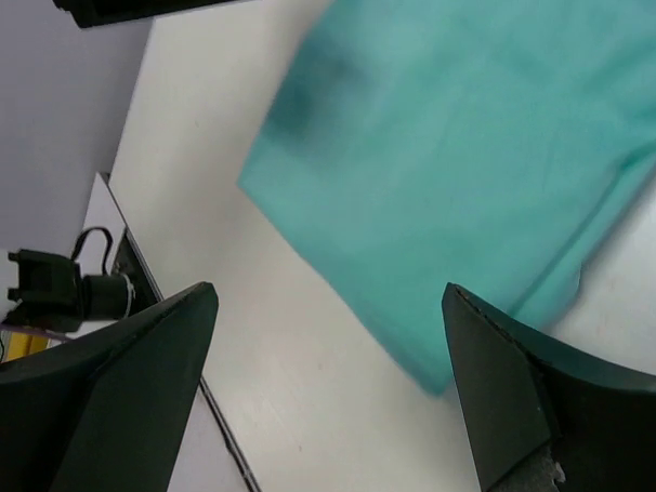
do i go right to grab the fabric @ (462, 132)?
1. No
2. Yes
2
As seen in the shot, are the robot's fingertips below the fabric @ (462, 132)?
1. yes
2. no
1
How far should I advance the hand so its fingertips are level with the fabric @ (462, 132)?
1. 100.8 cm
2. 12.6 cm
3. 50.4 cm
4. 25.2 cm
2
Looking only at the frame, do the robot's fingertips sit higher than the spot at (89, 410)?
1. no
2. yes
2
